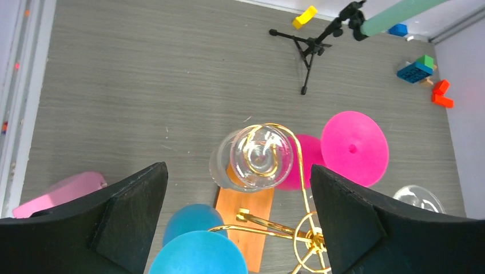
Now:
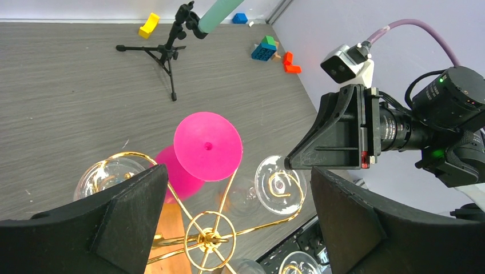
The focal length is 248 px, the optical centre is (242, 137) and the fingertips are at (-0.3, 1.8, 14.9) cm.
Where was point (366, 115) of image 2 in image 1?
out of view
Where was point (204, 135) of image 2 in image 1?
[352, 136]
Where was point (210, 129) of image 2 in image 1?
[360, 132]
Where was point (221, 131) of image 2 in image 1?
[370, 137]
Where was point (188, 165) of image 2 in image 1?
[329, 160]
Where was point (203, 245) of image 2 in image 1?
[310, 242]
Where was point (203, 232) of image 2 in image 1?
[315, 230]
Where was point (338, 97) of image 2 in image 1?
out of view
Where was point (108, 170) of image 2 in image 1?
[260, 135]
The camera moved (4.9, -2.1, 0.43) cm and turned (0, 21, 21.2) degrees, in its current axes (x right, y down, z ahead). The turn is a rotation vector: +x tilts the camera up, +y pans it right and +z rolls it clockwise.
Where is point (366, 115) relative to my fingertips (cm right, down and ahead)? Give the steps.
Match in image 1: out of view, so can't triangulate
Estimated depth ~ 27.8 cm
Right of the camera = (x - centre x) * depth / focal length = (366 - 242) * 27.8 / 248 = 13.9 cm
Down from the camera = (y - centre y) * depth / focal length = (115 - 137) * 27.8 / 248 = -2.5 cm
From the fingertips = (right, down, depth) - fingertips = (13.9, -2.5, 27.8) - (-0.3, 1.8, 14.9) = (14.2, -4.3, 12.9) cm
Is that point where the fingertips would close? no
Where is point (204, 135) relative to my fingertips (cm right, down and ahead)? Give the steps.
Match in image 1: (352, 136)
Lens distortion: small
Without the rotation = (352, 136) rotated by (0, -21, -21.2) degrees = (250, 116)
Parallax in x = 250 - 204 = 46 px
Pixels from centre = 250 - 242 = 8 px
Depth = (focal length * move right - pixels from centre * move ahead) / parallax = (248 * 4.9 - 8 * 0.43) / 46 = (1215.2 - 3.44) / 46 = 1211.76 / 46 = 26.3 cm
Right of the camera = (x - centre x) * depth / focal length = (204 - 242) * 26.3 / 248 = -4.0 cm
Down from the camera = (y - centre y) * depth / focal length = (135 - 137) * 26.3 / 248 = -0.2 cm
From the fingertips = (right, down, depth) - fingertips = (-4.0, -0.2, 26.3) - (-0.3, 1.8, 14.9) = (-3.7, -2.0, 11.4) cm
Is that point where the fingertips would close? no
